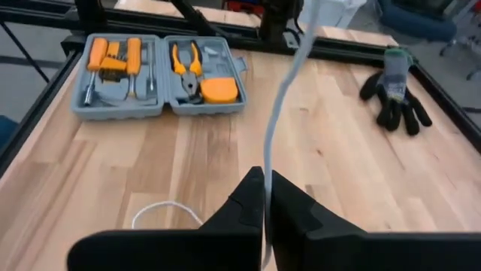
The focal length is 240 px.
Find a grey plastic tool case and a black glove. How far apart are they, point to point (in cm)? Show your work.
Grey plastic tool case: pixel (221, 66), depth: about 44.7 cm
Black glove: pixel (400, 102), depth: about 46.8 cm
Offset in the image plane: about 35.1 cm
Depth offset = 46.8 - 44.7 = 2.1 cm
Straight-line distance = sqrt(offset in the image plane^2 + depth offset^2) = sqrt(35.1^2 + 2.1^2) = 35.2 cm
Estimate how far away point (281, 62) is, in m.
0.51
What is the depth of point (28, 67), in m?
1.39
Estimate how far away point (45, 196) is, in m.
0.26
